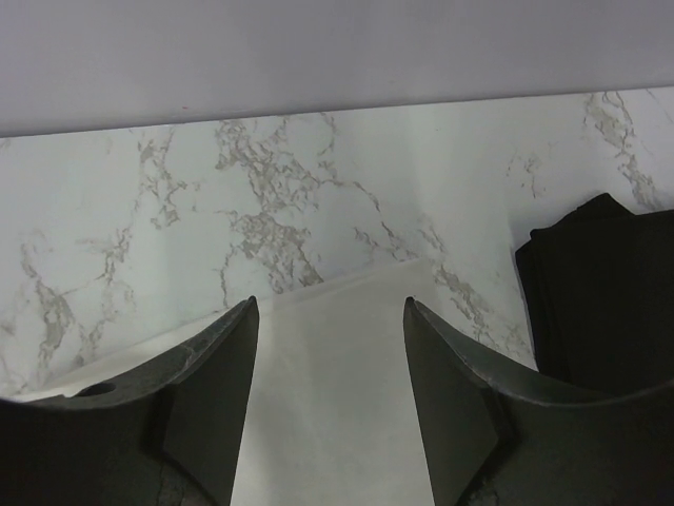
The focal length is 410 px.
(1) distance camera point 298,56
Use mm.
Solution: Around 166 mm.
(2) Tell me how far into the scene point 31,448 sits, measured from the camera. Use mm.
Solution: Estimated at 44 mm.
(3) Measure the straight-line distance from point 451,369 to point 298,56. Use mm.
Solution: It comes to 136 mm.
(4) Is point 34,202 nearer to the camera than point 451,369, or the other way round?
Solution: Point 451,369 is closest.
